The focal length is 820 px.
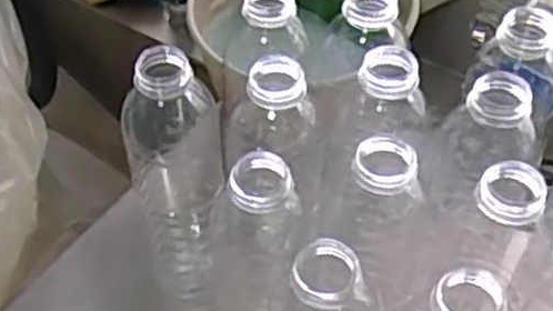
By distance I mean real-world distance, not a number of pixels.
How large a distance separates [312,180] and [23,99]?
262mm

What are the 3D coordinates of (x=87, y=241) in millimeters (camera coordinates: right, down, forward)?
(-147, 67, 625)

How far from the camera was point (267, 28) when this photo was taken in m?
0.51

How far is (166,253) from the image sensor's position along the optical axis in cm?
61.3

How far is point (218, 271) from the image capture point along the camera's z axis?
0.57 m

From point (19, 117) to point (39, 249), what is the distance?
0.16m

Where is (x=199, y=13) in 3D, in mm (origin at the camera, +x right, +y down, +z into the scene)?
(-63, -115, 673)

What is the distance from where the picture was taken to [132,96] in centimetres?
48.1

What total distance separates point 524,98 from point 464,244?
0.11 meters

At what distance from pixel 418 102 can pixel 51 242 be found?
41.1 centimetres

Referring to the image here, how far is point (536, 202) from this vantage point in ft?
1.34

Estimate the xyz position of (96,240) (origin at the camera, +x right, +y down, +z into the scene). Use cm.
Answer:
(-14.0, 6.6, 62.6)

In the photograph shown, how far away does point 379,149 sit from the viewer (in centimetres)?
44.2

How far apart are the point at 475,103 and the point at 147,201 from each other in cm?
24.7

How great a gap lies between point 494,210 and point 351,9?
0.16 m

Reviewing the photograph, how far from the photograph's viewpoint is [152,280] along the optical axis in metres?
0.61

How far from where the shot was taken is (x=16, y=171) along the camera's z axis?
60.9cm

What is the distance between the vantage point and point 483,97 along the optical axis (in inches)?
17.93
